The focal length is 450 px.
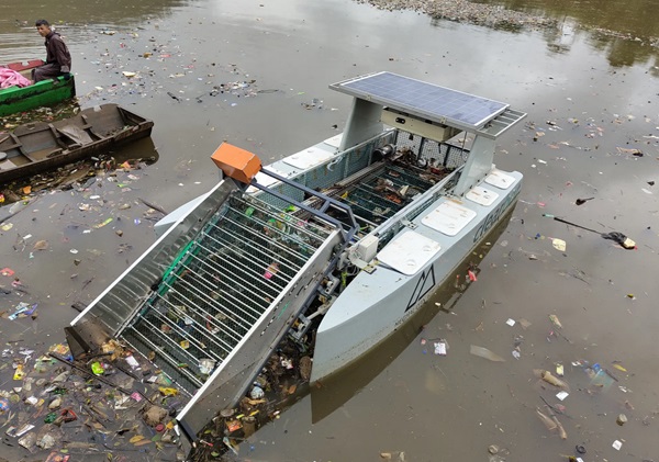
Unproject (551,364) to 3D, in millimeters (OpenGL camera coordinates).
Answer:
(2515, -1515, -5105)

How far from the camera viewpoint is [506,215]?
24.8 feet

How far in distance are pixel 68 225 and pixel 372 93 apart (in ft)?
15.2

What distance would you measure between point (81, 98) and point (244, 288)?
7932mm

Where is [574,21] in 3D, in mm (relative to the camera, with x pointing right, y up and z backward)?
(10917, 9329, -20078)

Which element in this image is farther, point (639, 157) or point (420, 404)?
point (639, 157)

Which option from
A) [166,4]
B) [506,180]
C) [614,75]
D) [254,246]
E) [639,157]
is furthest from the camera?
[166,4]

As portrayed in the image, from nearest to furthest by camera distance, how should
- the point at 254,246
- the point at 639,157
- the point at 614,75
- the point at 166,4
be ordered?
1. the point at 254,246
2. the point at 639,157
3. the point at 614,75
4. the point at 166,4

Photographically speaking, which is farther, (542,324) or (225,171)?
(542,324)

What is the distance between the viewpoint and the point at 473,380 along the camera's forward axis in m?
4.86

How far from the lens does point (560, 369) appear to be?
16.6ft

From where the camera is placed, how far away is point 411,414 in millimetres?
4469

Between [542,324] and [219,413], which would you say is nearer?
[219,413]

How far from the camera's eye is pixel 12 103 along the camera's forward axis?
8.66m

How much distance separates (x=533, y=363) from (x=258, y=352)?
314cm

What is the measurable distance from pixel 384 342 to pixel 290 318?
52.6 inches

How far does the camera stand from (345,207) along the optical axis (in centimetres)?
444

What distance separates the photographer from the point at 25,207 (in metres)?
6.61

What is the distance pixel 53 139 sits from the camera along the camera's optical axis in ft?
26.1

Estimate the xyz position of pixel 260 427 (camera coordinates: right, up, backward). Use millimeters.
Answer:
(-633, -1812, -4160)

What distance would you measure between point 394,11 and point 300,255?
1785cm

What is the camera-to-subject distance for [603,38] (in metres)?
17.7

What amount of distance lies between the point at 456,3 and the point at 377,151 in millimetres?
18033
